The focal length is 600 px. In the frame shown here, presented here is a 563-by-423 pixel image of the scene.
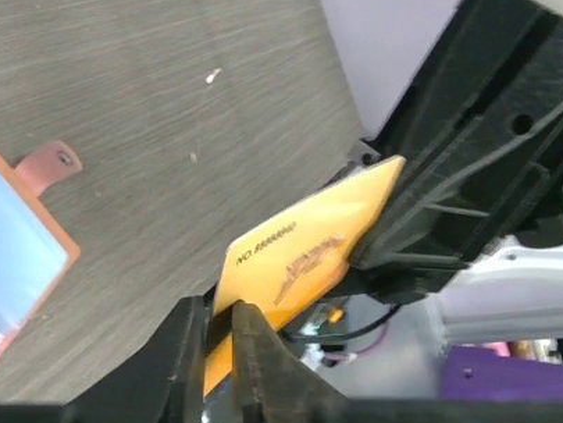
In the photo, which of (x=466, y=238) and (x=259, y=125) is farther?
(x=259, y=125)

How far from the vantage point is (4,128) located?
341 mm

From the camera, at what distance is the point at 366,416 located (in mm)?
34

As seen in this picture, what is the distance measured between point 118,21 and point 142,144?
0.303 feet

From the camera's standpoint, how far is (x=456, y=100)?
0.233 meters

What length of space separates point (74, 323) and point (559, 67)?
28.9cm

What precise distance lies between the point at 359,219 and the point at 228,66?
39.2cm

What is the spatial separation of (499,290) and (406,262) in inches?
24.01

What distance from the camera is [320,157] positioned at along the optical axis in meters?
0.676

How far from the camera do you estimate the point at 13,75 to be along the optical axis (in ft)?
1.155

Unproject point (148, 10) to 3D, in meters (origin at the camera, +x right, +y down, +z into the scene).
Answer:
(-0.106, -0.158, 0.471)

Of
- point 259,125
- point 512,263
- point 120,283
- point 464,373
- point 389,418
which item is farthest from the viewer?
point 464,373

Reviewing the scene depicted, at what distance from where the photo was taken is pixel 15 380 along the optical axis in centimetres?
31.8

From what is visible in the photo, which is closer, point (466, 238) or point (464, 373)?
point (466, 238)

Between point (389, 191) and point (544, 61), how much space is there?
0.279 feet

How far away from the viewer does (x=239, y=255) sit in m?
0.135

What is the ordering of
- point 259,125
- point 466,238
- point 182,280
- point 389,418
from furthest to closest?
1. point 259,125
2. point 182,280
3. point 466,238
4. point 389,418

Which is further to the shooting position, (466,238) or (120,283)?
(120,283)

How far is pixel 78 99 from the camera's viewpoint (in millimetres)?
393

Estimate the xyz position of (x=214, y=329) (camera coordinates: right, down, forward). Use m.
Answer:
(-0.016, 0.027, 0.137)

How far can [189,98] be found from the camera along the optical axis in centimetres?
49.6

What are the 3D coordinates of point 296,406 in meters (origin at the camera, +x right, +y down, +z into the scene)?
(0.002, 0.026, 0.080)

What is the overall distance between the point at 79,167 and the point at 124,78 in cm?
9.5
